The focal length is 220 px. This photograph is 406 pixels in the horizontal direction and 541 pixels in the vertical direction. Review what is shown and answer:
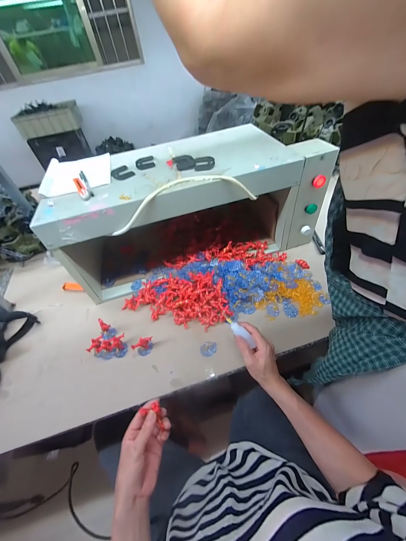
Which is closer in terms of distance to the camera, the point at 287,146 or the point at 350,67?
the point at 350,67

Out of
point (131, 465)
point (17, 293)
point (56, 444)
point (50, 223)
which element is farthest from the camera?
point (56, 444)

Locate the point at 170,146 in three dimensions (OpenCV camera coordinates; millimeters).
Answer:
(-93, -351, 633)

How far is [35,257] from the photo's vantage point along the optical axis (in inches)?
30.61

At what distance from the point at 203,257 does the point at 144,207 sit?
260 mm

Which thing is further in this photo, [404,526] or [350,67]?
[404,526]

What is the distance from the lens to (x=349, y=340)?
0.370 meters

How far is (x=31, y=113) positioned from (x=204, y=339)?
2493 millimetres

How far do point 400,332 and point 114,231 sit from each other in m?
0.524

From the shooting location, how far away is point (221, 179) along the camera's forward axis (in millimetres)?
480

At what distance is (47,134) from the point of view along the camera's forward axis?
1955 mm

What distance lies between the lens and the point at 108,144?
229.6 centimetres

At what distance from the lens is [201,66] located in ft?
0.841

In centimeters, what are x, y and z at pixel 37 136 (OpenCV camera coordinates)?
(-143.3, -116.5, 194.0)

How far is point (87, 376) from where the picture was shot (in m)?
0.524

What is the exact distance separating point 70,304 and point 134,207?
391 millimetres

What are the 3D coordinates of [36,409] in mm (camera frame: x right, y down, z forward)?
(-358, 299, 479)

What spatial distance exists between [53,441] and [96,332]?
0.776 m

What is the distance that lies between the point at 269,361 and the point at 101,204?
0.465 m

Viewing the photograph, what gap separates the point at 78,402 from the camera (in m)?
0.496

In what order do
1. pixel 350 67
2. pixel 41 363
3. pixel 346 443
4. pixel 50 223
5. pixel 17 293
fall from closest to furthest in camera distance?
1. pixel 350 67
2. pixel 346 443
3. pixel 50 223
4. pixel 41 363
5. pixel 17 293

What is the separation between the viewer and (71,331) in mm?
592

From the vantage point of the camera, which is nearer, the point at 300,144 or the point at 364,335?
the point at 364,335
